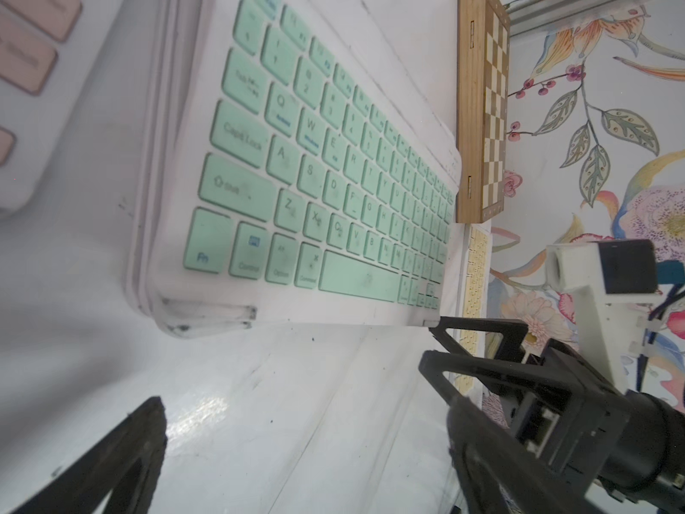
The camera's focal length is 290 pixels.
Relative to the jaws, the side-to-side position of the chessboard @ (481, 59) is 19.2 centimeters to the right.
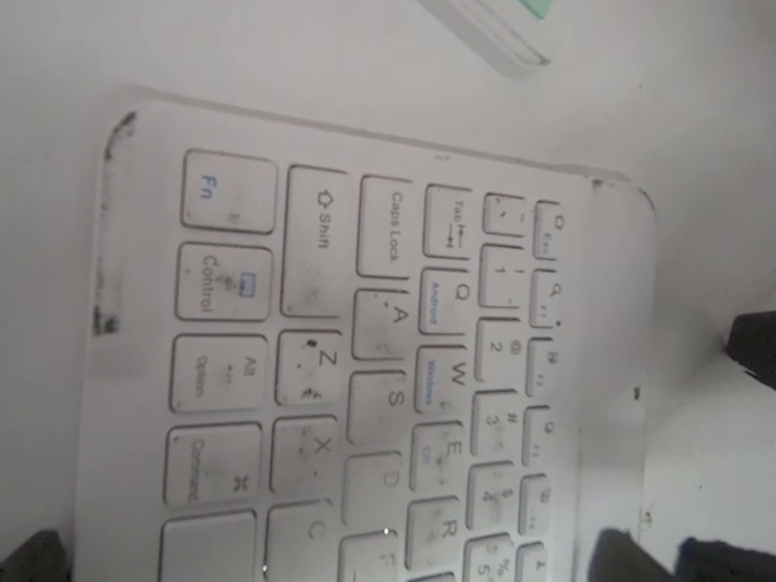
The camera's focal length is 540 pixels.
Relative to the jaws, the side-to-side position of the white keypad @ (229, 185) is 2.0 centimeters to the left.
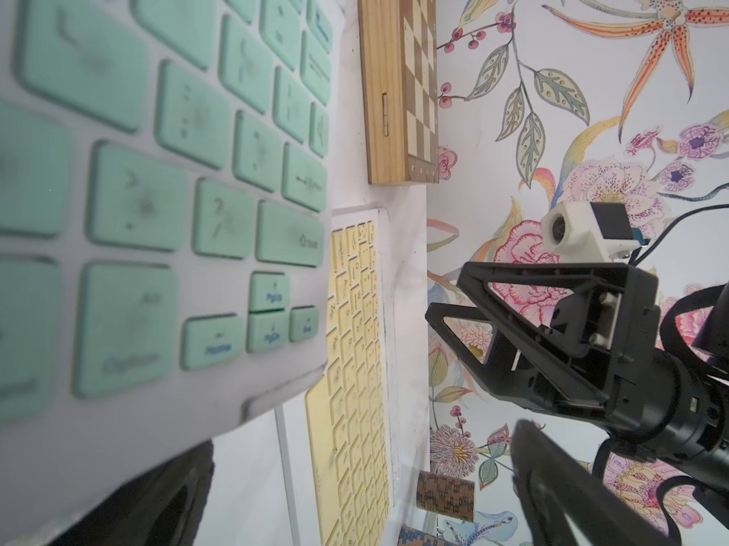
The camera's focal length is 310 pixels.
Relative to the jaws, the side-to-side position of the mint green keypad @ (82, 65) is 3.8 centimeters to the left.
